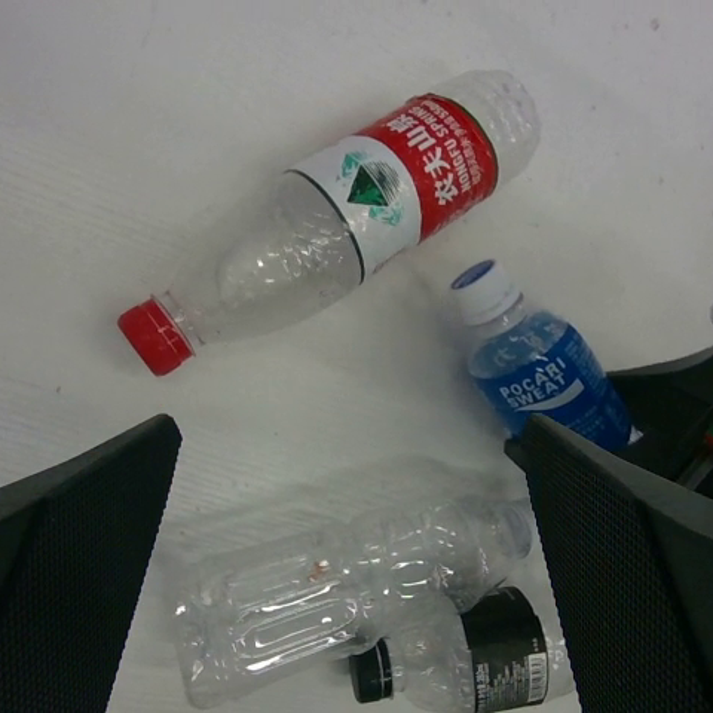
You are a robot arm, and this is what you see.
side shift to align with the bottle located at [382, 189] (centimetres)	right: 1.3
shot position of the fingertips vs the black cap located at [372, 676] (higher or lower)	higher
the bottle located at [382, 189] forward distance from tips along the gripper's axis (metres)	0.147
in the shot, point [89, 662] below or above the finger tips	below
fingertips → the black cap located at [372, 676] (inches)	8.4
